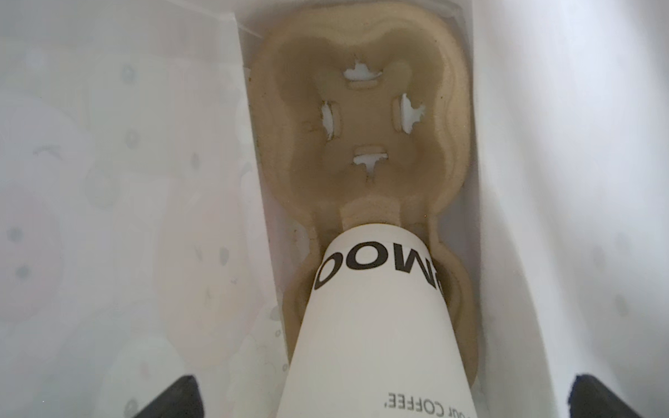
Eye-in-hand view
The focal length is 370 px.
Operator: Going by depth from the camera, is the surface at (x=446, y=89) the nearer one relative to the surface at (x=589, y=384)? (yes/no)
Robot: No
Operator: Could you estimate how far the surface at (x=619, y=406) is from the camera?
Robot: ~7.4 centimetres
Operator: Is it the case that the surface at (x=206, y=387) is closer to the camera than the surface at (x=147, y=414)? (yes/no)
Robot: No
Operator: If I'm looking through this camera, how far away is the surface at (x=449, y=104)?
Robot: ~15.4 centimetres
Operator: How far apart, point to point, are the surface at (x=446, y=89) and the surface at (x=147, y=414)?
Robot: ~14.0 centimetres
